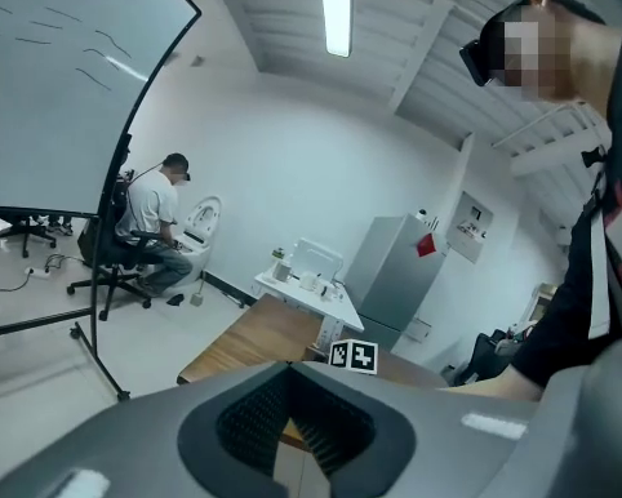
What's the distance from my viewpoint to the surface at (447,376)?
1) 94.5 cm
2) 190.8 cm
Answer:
2
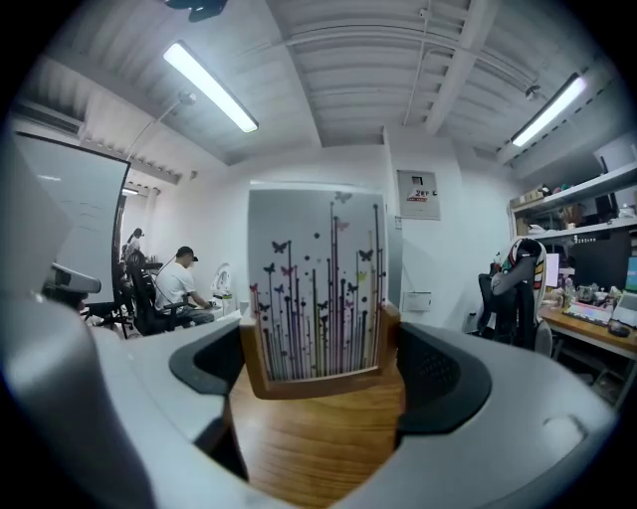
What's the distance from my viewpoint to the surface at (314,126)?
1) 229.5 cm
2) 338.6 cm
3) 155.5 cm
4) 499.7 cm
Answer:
3
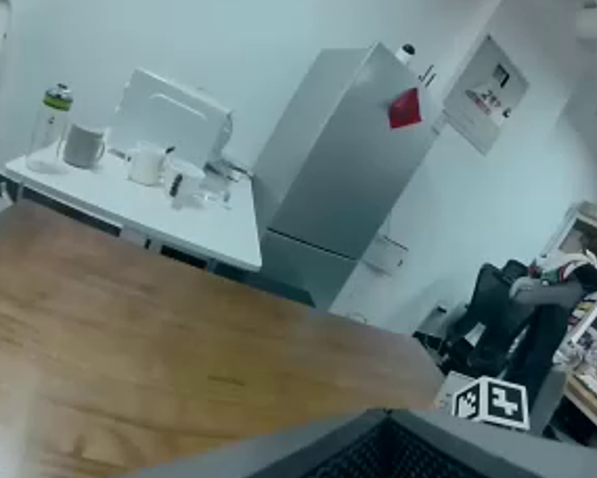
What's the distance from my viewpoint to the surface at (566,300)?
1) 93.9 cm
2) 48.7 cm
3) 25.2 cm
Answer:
1
